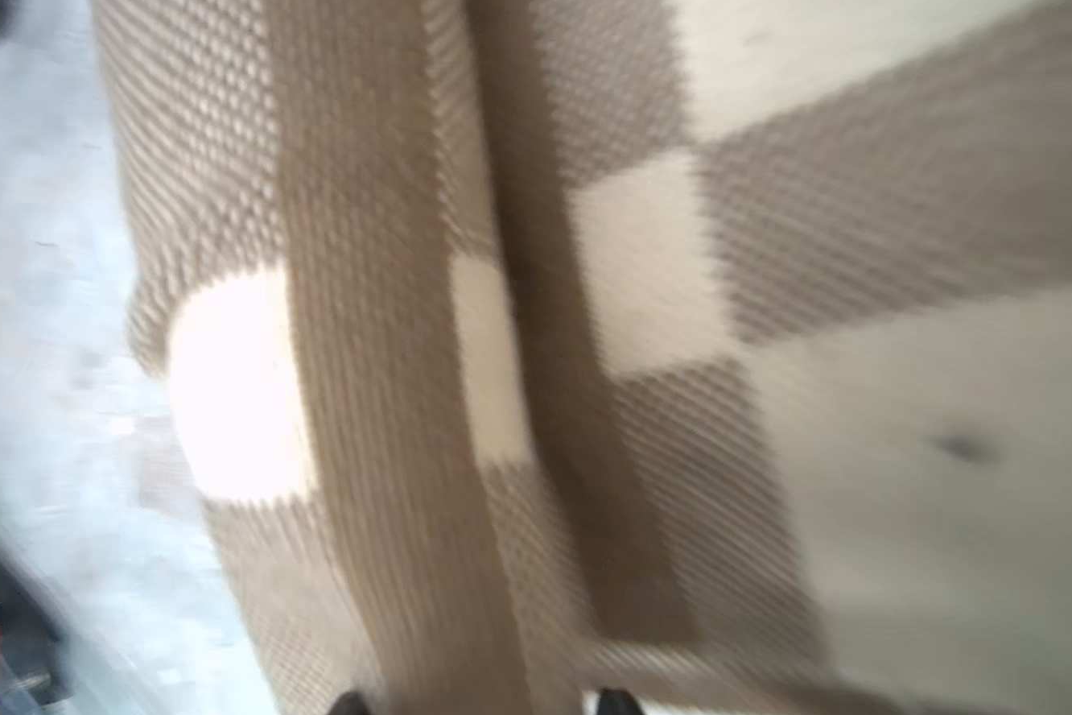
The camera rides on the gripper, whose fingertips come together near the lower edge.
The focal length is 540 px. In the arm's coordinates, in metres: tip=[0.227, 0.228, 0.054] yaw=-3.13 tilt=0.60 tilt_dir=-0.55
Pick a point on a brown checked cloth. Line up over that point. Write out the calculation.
Brown checked cloth: pixel (706, 307)
Spot straight below the gripper: (487, 710)
Error right in the picture ≈ 0.028 m
Error up in the picture ≈ 0.066 m
Picture right, in the arm's axes = (cos(yaw), sin(yaw)) = (cos(-3.13), sin(-3.13)) = (-1.000, -0.012)
Picture up, in the arm's axes = (-sin(yaw), cos(yaw)) = (0.012, -1.000)
Move = error right × picture right + error up × picture up = 0.028 × (-1.000, -0.012) + 0.066 × (0.012, -1.000) = (-0.027, -0.066) m
Target = tip + move = (0.227, 0.228) + (-0.027, -0.066) = (0.200, 0.162) m
Distance to move = √((-0.027)² + (-0.066)²) = 0.071 m
Lined up to begin with (within 0.02 m)? 0.071 ≥ 0.02, so no
